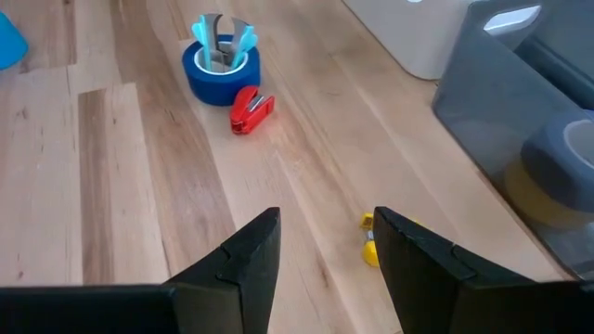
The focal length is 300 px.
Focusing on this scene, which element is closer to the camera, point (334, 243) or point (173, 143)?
point (334, 243)

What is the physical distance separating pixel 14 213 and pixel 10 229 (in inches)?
0.41

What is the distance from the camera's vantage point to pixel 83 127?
0.224m

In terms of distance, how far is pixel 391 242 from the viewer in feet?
0.289

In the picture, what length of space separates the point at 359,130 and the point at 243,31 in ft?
0.397

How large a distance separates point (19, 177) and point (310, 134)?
201 mm

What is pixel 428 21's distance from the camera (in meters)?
0.239

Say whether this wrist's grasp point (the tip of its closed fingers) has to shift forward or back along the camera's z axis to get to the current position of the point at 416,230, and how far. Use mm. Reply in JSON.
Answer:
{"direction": "back", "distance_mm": 26}

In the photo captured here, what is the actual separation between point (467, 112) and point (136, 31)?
1.018 ft

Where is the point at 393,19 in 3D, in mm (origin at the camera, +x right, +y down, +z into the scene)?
(82, -136, 274)

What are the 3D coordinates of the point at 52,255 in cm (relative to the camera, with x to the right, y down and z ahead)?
(-14.6, 5.1, 17.2)

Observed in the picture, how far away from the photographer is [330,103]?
25.5cm

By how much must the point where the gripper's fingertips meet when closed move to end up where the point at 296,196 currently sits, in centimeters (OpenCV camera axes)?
(-1.6, 0.1, 9.5)

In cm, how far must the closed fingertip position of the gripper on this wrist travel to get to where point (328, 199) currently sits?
9.6

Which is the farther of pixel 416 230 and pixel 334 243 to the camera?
pixel 334 243

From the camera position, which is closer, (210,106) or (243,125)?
(243,125)

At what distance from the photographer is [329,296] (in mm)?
170

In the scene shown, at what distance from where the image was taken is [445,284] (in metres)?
0.062

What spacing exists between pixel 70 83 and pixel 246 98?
15.4 cm

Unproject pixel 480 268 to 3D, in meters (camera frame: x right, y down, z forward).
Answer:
(0.037, 0.021, 0.062)

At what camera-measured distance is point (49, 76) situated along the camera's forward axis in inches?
9.85

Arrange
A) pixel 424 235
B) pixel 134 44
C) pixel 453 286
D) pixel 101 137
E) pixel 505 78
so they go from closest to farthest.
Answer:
pixel 453 286
pixel 424 235
pixel 505 78
pixel 101 137
pixel 134 44

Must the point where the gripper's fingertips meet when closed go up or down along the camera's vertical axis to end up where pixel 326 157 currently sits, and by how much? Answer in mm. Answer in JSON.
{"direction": "up", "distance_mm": 26}

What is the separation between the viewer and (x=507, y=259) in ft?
0.618

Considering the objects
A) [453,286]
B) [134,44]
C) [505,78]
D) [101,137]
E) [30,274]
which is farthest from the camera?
[134,44]

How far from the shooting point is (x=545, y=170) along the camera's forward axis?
0.606 ft

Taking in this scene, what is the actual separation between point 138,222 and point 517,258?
9.46 inches
